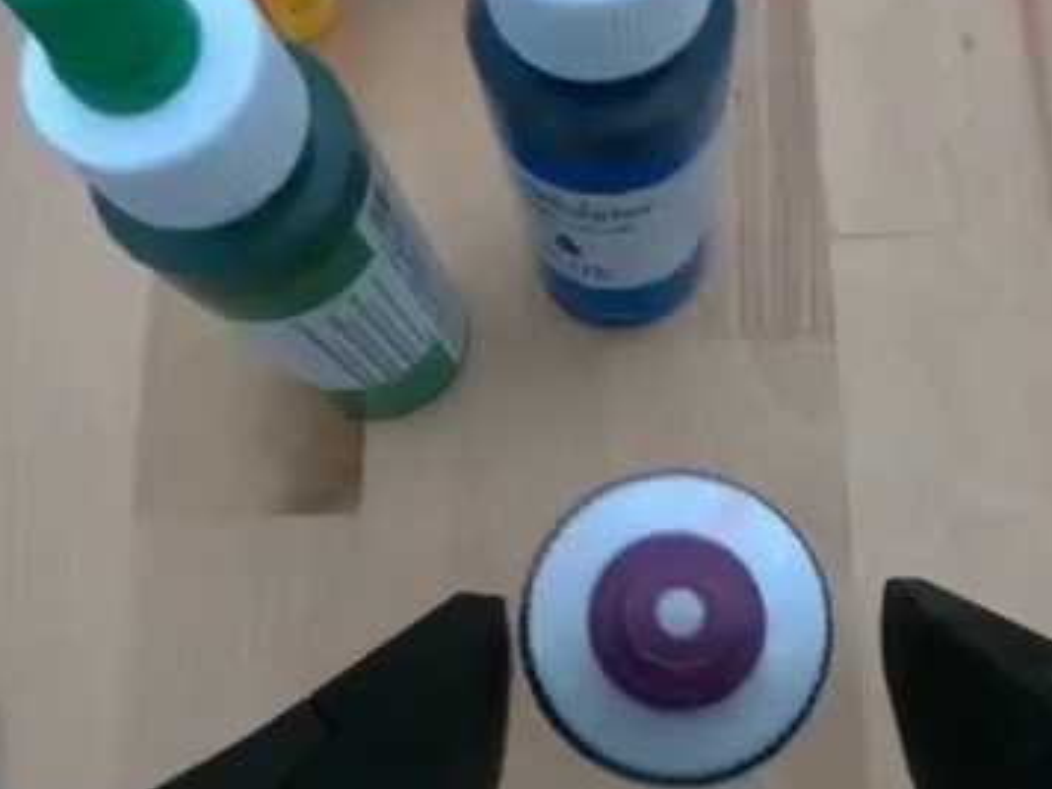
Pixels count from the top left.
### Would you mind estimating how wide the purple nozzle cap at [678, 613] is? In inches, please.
0.6 in

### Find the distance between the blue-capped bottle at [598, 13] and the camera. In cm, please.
10.3 cm

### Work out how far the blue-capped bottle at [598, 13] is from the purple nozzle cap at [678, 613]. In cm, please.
6.6 cm

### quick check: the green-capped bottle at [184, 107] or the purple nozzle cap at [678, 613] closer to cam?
The purple nozzle cap

